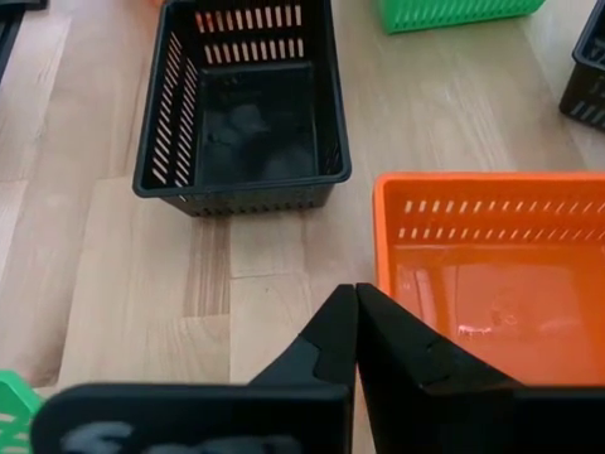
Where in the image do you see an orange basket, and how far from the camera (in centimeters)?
(538, 290), 22.2 centimeters

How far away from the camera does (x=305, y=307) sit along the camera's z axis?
22.9cm

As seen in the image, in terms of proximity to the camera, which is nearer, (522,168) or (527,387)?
(527,387)

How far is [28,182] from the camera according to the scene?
0.915 feet

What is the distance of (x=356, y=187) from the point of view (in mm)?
261

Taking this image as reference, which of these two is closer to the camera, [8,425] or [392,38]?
[8,425]

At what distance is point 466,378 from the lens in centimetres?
5.9

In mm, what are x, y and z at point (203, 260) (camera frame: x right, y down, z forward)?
(-58, 20, 245)

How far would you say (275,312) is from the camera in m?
0.229

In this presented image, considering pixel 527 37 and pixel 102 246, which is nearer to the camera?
pixel 102 246

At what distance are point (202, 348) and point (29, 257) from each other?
0.126m

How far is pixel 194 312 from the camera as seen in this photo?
23.2 centimetres

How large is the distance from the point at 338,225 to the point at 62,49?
272mm

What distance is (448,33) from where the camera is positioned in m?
0.318

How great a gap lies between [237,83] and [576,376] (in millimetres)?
277

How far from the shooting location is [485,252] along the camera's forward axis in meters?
0.233

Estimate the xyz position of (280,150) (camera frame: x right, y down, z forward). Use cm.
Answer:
(-1.5, -5.0, 27.4)

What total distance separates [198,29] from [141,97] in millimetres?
65
